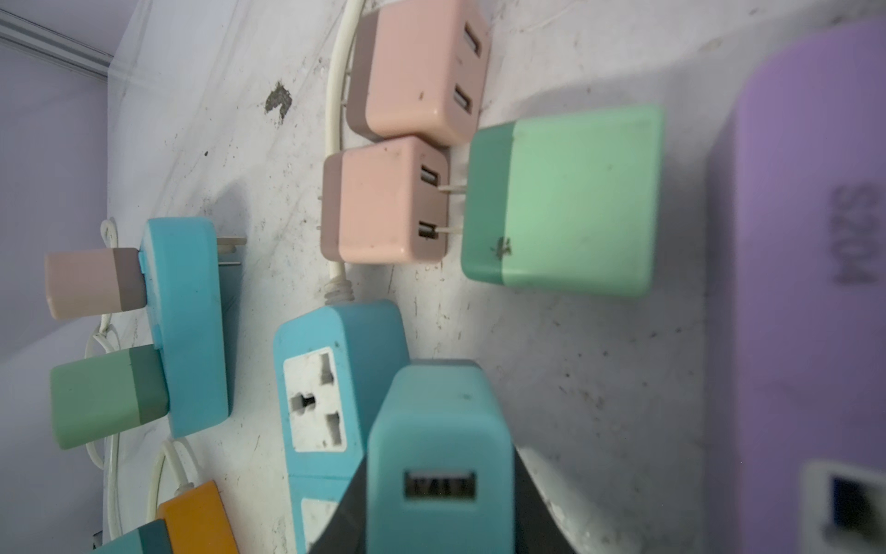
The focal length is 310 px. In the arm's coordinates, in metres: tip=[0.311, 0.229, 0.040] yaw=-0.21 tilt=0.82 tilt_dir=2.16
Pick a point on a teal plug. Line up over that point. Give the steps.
Teal plug: at (436, 432)
Spot straight below the gripper: (474, 419)
Gap right in the picture ≈ 0.026 m (measured parallel to the ground, though from here the point appears left of the landing spot)
Gap up in the picture ≈ 0.021 m (measured parallel to the ground, though from here the point appears below the landing spot)
Picture right, in the arm's axes = (cos(yaw), sin(yaw)) = (cos(-0.21), sin(-0.21)) = (0.978, -0.208)
Picture up, in the arm's axes = (-sin(yaw), cos(yaw)) = (0.208, 0.978)
Move = gap right × picture right + gap up × picture up = 0.026 × (0.978, -0.208) + 0.021 × (0.208, 0.978) = (0.030, 0.015) m
New position = tip + move = (0.311, 0.229) + (0.030, 0.015) = (0.341, 0.244) m
Distance to move = √(0.030² + 0.015²) = 0.034 m
Lined up before moving (within 0.02 m)? 0.034 ≥ 0.02, so no
